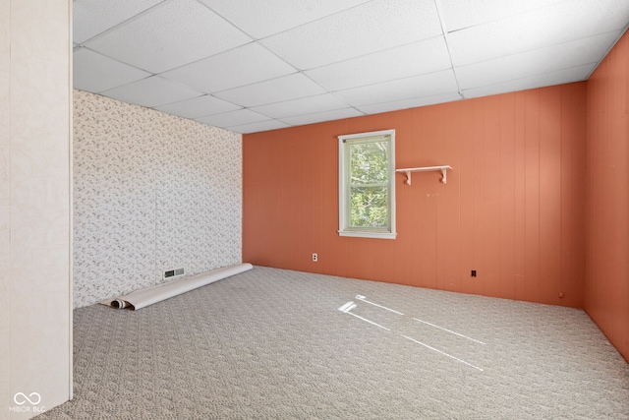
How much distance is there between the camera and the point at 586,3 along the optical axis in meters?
1.95

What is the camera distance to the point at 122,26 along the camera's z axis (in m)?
2.15

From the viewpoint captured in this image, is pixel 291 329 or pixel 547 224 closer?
pixel 291 329

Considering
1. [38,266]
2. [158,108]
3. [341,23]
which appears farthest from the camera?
[158,108]

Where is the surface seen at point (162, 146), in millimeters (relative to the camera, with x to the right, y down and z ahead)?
(-2148, -904, 4270)

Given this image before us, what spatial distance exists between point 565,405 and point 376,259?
2774mm

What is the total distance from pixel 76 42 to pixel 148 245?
2.54 meters

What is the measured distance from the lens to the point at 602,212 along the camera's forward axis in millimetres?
2711

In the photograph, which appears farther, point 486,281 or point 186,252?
point 186,252

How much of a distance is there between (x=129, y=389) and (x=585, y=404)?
275 cm

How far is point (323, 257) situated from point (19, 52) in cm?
403

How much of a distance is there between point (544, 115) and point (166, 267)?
5.15 meters

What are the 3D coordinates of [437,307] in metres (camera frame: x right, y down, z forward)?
(1.37, 1.08, 3.35)

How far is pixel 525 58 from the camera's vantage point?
271 centimetres

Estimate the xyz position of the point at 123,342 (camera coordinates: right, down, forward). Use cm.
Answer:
(-161, 112, 254)

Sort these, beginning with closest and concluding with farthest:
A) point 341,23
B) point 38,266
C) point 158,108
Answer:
point 38,266 < point 341,23 < point 158,108

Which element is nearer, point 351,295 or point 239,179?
point 351,295

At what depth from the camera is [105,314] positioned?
3.19 m

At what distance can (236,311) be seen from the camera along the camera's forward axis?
10.8 feet

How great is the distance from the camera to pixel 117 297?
3.56 m

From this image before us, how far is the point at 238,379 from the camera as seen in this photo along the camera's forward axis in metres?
2.02

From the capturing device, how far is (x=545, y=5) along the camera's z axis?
1974 millimetres

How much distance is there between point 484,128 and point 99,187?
4.68m
